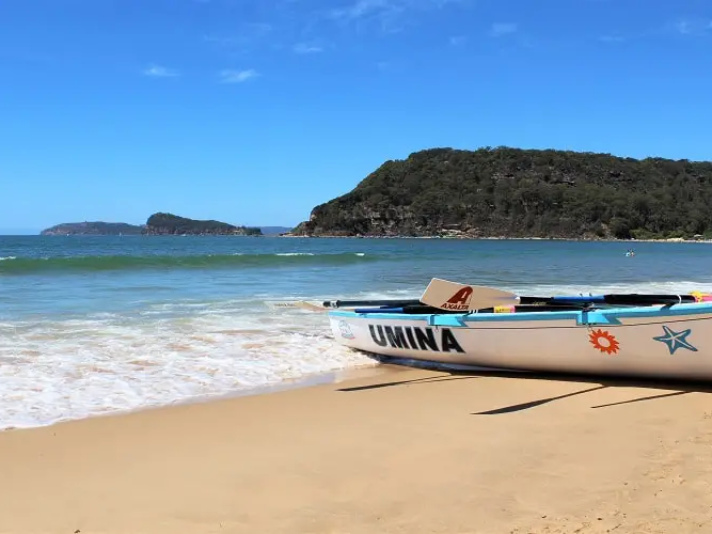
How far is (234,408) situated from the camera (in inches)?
223

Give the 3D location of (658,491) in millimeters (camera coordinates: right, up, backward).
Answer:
(1789, -1331, -3598)

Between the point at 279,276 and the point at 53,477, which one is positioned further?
the point at 279,276

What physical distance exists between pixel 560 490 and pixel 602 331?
2857 millimetres

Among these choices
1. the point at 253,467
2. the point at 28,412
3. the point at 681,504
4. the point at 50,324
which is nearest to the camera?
the point at 681,504

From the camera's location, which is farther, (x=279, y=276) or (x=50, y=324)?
(x=279, y=276)

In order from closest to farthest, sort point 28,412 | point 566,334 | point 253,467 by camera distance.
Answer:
point 253,467 → point 28,412 → point 566,334

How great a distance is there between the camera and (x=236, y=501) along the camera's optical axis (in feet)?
11.8

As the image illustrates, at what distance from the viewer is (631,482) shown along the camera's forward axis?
3.76 metres

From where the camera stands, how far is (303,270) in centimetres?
2695

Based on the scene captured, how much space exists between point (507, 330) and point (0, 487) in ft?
15.9

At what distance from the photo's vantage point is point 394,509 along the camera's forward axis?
3.45m

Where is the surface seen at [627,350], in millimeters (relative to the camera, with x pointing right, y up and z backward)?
(2711, -838, -6075)

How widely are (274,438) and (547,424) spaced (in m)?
2.24

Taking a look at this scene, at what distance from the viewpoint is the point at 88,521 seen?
3378 millimetres

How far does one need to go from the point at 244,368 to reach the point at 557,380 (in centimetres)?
356

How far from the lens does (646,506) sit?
3402 millimetres

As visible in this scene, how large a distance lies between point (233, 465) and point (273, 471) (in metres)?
0.32

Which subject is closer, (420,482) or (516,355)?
(420,482)

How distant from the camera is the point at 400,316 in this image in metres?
7.48

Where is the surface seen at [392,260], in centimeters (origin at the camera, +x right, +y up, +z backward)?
(231, 44, -3882)

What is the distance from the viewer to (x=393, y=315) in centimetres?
755

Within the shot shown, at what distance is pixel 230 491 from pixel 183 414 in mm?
1862
